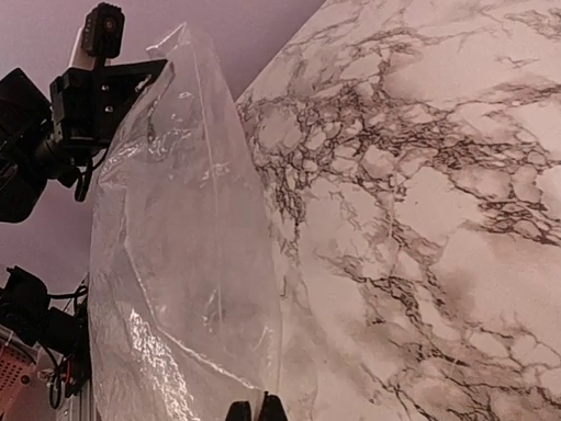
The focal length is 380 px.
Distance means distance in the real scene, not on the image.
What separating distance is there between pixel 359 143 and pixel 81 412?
0.44 metres

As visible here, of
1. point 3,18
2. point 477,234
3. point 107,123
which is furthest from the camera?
point 3,18

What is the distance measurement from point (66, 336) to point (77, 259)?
25.6 cm

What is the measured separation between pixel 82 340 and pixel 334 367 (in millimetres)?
438

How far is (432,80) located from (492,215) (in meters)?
0.14

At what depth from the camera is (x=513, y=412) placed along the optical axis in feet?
0.39

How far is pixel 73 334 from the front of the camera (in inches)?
18.59

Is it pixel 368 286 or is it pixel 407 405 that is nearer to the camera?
pixel 407 405

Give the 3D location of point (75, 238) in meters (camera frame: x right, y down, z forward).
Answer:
(-0.402, 0.053, 0.667)

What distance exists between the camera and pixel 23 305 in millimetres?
415

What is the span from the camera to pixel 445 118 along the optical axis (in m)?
0.24

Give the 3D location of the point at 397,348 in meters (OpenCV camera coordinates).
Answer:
(0.061, 0.069, 0.178)

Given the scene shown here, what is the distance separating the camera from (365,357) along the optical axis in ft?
0.62

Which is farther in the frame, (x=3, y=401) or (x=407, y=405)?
(x=3, y=401)

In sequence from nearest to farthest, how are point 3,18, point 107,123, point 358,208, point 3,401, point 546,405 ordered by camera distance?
point 546,405 → point 358,208 → point 107,123 → point 3,18 → point 3,401

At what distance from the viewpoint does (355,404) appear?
0.573 feet

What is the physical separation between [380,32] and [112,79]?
0.28m

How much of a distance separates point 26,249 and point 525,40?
825 mm

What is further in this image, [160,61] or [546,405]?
[160,61]

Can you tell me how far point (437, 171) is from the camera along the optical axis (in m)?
0.23

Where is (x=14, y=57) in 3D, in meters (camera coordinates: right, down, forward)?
(-0.440, -0.267, 0.492)

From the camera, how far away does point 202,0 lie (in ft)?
1.93

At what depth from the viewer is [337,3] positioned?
53.6 centimetres
